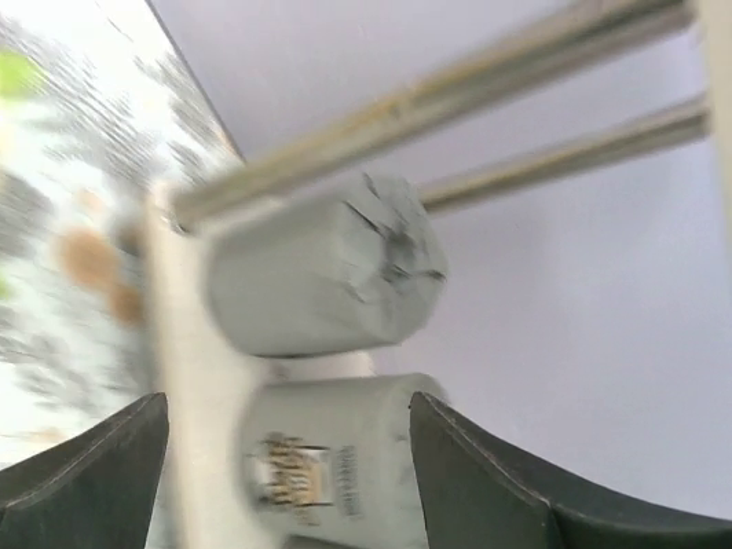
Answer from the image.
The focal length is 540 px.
After trading the spots of the grey paper towel roll at (339, 271) and the metal bar at (509, 69), which way would the metal bar at (509, 69) have moved in the picture, right or left?
left
Which side should I shove the metal bar at (509, 69) from, right or left, so it slides out of the frame across the closer side edge?
left
